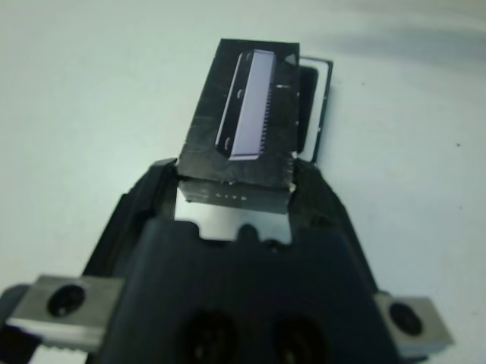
Q1. Planning a pinch grasp: is the box near 238,153 narrower than the 0.03 m finger gap? Write 1 for yes and 0 for no.
A1. 0

Q2. the depth at the box near 238,153?
A2. 0.103 m

